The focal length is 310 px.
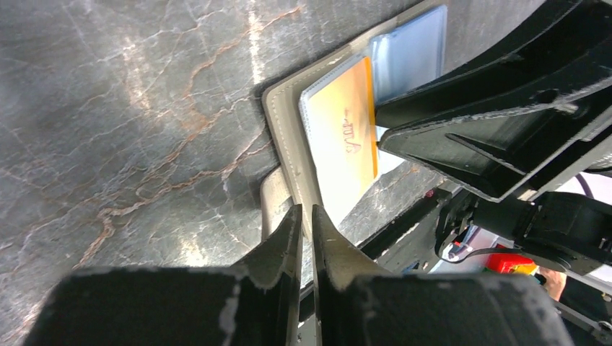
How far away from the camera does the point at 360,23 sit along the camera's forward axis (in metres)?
0.17

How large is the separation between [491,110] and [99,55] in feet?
0.55

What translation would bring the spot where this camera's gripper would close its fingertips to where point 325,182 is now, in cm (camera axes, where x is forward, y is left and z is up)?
(2.9, -1.0, 1.4)

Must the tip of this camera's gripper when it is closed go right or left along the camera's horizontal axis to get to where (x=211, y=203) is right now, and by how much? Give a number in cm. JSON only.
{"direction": "left", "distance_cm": 4.3}

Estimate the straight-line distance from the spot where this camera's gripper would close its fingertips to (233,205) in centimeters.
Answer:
3.5

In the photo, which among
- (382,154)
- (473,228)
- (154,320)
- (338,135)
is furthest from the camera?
(473,228)

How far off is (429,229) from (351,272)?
12.48 inches

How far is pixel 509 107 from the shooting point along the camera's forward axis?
15.2 cm

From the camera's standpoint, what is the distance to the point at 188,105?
4.63 inches

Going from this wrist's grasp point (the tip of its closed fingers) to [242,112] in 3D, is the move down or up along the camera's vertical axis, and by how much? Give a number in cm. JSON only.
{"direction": "up", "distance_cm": 4.5}

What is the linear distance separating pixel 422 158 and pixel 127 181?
15.0cm

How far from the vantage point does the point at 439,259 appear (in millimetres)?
421

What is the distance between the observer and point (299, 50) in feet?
0.47

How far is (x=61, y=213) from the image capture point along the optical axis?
0.10 metres

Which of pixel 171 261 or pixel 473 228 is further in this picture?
pixel 473 228

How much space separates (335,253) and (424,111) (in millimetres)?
132

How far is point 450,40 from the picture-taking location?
0.24 meters

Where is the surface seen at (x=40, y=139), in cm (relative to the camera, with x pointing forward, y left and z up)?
(9.1, 7.9, 1.0)

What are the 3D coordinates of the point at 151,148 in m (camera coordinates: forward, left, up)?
(0.114, 0.058, 0.010)

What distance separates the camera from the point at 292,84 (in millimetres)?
143

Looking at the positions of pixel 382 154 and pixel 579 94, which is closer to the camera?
pixel 579 94

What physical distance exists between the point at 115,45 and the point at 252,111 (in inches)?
2.23

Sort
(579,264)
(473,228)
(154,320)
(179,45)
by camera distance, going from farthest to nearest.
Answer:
(473,228), (579,264), (179,45), (154,320)

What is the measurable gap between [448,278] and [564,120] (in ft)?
0.57

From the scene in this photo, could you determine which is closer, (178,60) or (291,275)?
(291,275)

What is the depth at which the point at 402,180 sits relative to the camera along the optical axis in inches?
10.61

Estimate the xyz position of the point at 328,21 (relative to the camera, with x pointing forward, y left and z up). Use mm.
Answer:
(150, -8, 74)
